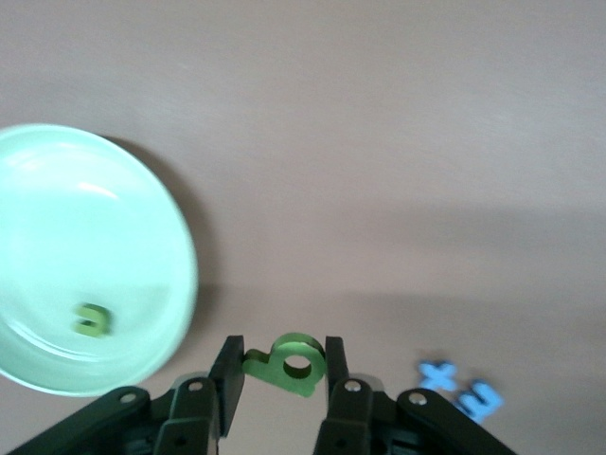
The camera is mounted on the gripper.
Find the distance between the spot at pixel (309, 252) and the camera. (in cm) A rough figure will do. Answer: I'd say 28 centimetres.
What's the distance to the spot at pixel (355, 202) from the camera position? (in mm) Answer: I'd estimate 271 millimetres.
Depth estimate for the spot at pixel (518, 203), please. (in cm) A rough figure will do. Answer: I'd say 27 centimetres.
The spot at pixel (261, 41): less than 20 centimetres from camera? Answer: No
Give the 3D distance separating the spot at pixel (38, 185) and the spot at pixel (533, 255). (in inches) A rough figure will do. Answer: About 15 inches.
